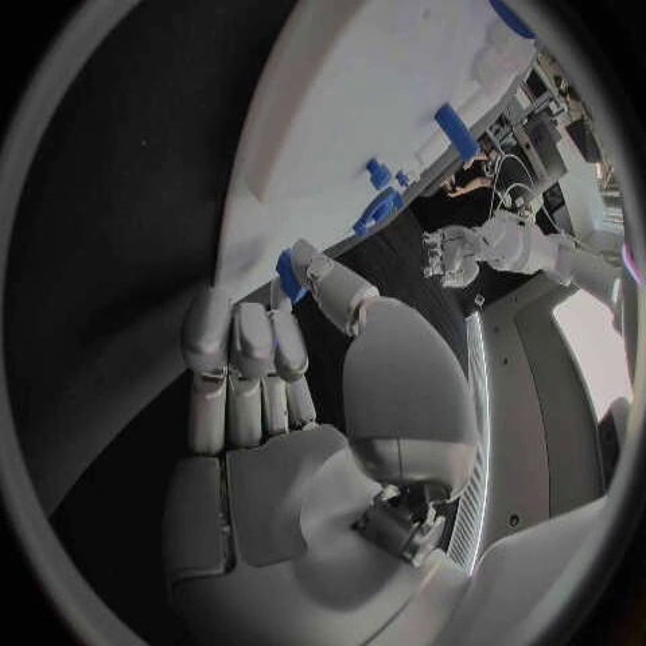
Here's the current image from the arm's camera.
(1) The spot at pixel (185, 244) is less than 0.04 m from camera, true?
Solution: No
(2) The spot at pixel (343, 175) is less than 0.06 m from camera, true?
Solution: No
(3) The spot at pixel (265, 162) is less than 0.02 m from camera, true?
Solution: No
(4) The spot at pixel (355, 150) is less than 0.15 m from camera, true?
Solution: Yes
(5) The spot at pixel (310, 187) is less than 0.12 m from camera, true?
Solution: Yes
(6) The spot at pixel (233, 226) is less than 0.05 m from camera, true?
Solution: No
